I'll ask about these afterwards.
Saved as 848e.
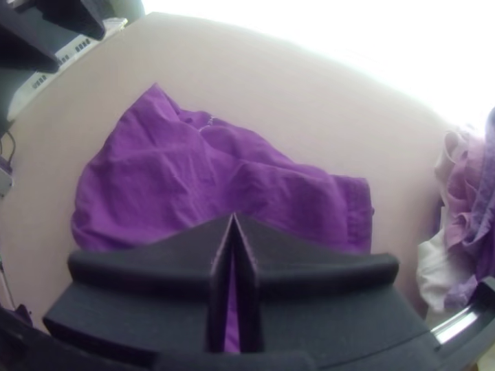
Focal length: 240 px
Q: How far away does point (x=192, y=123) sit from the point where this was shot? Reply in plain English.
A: Roughly 0.288 m.
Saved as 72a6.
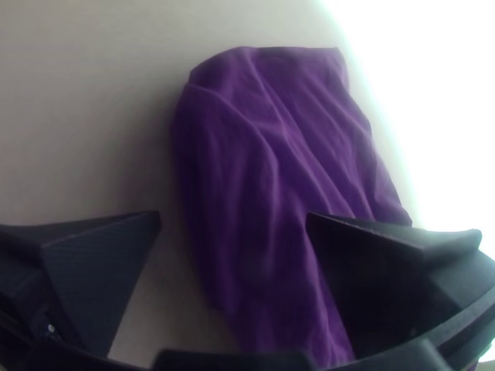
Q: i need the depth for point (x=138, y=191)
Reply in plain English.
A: That's 0.142 m.
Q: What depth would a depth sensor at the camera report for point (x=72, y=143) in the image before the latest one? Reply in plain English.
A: The depth is 0.358 m.
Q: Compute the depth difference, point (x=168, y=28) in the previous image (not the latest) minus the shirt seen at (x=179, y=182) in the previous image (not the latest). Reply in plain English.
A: Around 0.321 m, I think.
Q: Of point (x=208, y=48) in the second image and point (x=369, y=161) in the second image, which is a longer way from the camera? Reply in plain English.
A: I'd go with point (x=208, y=48) in the second image.
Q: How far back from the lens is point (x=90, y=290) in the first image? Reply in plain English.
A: Its depth is about 0.036 m.
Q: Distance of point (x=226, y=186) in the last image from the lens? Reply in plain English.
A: Estimated at 0.107 m.
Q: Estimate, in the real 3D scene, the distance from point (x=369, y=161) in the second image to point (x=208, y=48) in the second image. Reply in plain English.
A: Roughly 0.185 m in a straight line.
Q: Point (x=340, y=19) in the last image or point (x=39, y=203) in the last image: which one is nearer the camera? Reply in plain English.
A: Point (x=39, y=203) in the last image is the nearer one.
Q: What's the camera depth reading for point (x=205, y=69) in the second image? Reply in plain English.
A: The depth is 0.127 m.
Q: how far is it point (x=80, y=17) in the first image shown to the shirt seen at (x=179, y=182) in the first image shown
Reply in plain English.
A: Close to 0.172 m.
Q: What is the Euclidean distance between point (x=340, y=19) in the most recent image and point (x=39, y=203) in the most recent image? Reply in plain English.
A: Approximately 0.828 m.
